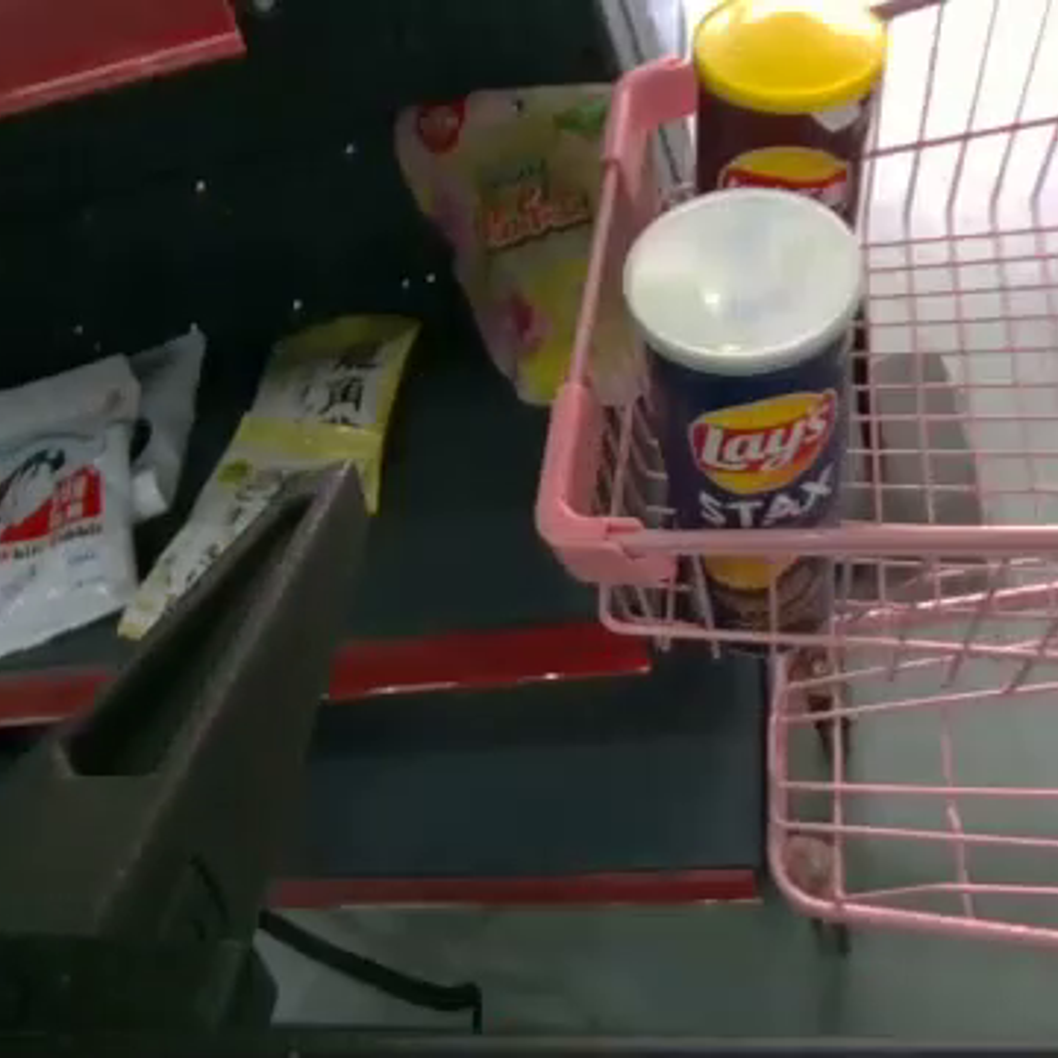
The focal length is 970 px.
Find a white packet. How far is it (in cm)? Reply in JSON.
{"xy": [54, 424], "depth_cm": 75.8}
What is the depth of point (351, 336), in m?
0.774
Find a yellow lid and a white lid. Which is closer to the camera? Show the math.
Yellow lid: pixel (786, 54), depth ≈ 34.0 cm
White lid: pixel (747, 277), depth ≈ 27.8 cm
Depths: 27.8 < 34.0
Closer to the camera: white lid
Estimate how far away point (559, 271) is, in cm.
62.2
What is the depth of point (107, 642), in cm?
68.4
